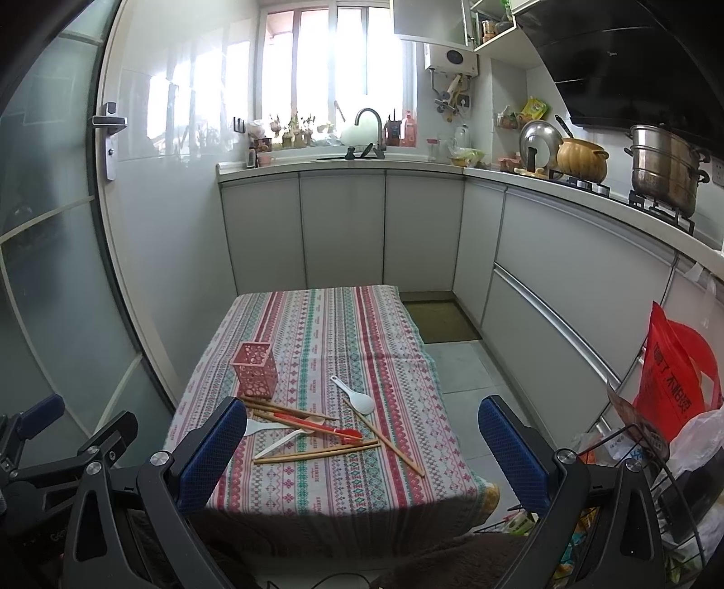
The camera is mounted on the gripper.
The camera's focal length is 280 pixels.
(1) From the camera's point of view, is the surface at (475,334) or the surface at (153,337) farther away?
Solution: the surface at (475,334)
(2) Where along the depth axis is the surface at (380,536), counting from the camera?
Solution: 42.4 cm
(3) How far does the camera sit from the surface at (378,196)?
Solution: 124.5 cm
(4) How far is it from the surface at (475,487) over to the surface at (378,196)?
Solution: 122.8 cm
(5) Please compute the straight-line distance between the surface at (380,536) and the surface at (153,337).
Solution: 67.1 cm
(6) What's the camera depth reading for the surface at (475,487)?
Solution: 40.0 cm
